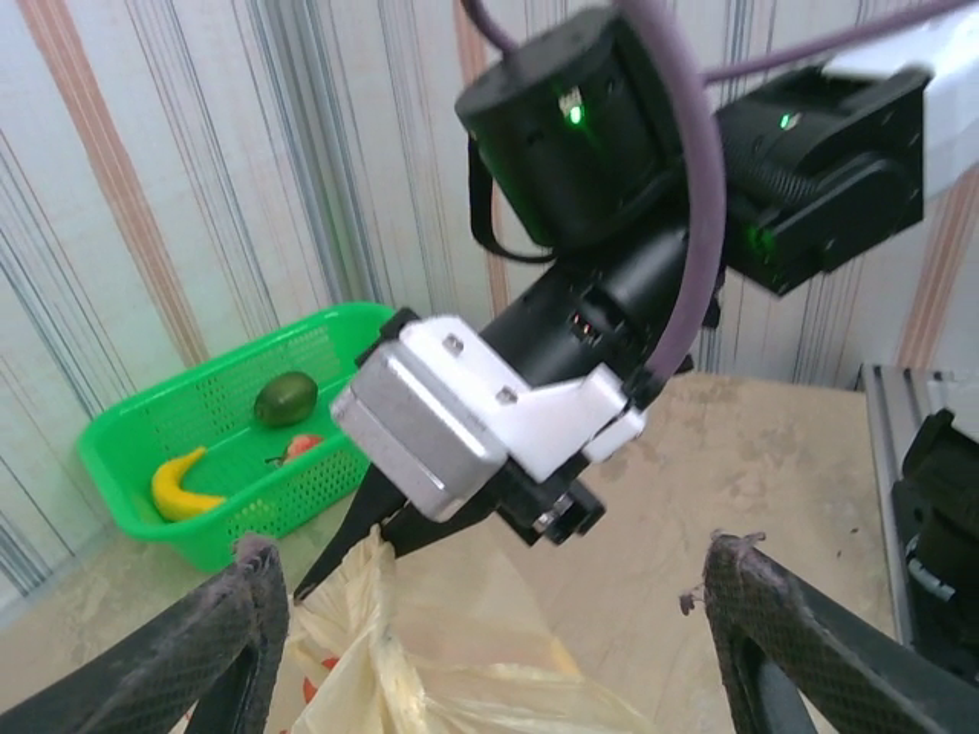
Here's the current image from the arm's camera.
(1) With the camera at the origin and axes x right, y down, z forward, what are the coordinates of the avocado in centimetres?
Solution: (-23.4, 4.6, 70.9)
